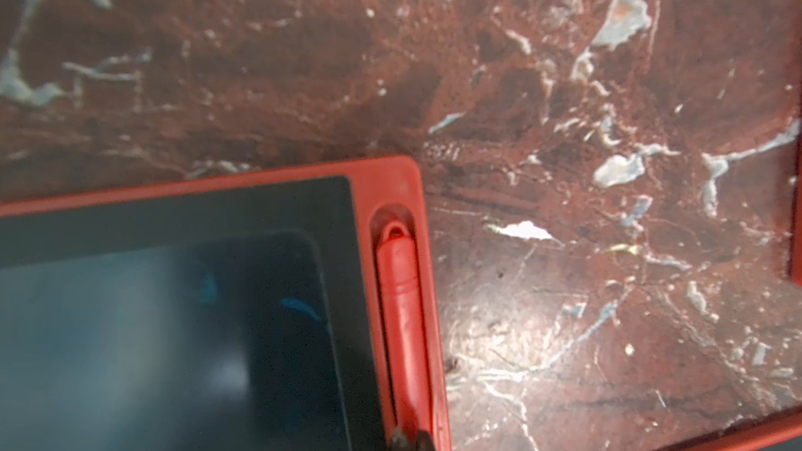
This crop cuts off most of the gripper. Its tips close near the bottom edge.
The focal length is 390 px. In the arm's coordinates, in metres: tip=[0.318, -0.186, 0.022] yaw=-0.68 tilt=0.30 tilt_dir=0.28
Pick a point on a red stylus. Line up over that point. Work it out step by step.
Red stylus: at (399, 327)
Going straight down, the gripper lands at: (405, 429)
Gap right in the picture ≈ -0.003 m
Gap up in the picture ≈ 0.030 m
Picture right, in the arm's axes = (cos(yaw), sin(yaw)) = (cos(-0.68), sin(-0.68)) = (0.778, -0.629)
Picture up, in the arm's axes = (-sin(yaw), cos(yaw)) = (0.629, 0.778)
Move = gap right · picture right + gap up · picture up = -0.003 · (0.778, -0.629) + 0.030 · (0.629, 0.778) = (0.017, 0.025) m
Goal = tip + move = (0.318, -0.186) + (0.017, 0.025) = (0.335, -0.161) m
Distance to move = √(0.017² + 0.025²) = 0.030 m
Lined up to begin with (within 0.02 m)? 0.030 ≥ 0.02, so no
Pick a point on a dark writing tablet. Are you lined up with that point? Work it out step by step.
Dark writing tablet: at (98, 363)
Going straight down, the gripper lands at: (405, 429)
Gap right in the picture ≈ -0.067 m
Gap up in the picture ≈ 0.026 m
Picture right, in the arm's axes = (cos(yaw), sin(yaw)) = (cos(-0.68), sin(-0.68)) = (0.778, -0.629)
Picture up, in the arm's axes = (-sin(yaw), cos(yaw)) = (0.629, 0.778)
Move = gap right · picture right + gap up · picture up = -0.067 · (0.778, -0.629) + 0.026 · (0.629, 0.778) = (-0.036, 0.062) m
Goal = tip + move = (0.318, -0.186) + (-0.036, 0.062) = (0.282, -0.124) m
Distance to move = √((-0.036)² + 0.062²) = 0.072 m
Lined up (within 0.02 m)? 0.072 ≥ 0.02, so no
